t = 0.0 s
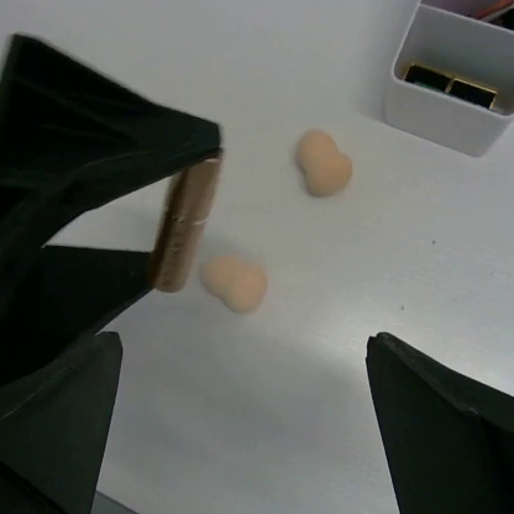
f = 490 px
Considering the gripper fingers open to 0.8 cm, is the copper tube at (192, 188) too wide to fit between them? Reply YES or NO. YES
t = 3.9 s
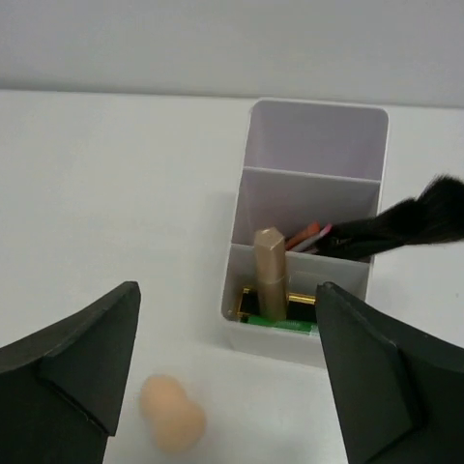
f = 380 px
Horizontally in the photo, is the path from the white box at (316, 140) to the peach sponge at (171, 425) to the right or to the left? Left
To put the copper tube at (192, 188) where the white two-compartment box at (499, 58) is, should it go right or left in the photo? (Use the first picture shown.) Right
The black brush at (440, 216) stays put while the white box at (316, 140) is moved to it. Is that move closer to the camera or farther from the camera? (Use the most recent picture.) Closer
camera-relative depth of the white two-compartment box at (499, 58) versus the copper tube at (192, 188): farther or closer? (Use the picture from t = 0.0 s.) Farther
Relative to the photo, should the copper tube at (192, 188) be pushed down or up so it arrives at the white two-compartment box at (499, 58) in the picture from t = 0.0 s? Up
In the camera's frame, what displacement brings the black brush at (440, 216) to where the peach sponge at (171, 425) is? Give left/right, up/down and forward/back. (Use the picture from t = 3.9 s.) Left: 14.7 cm, down: 13.9 cm, forward: 6.5 cm
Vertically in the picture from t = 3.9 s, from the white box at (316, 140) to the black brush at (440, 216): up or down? Down
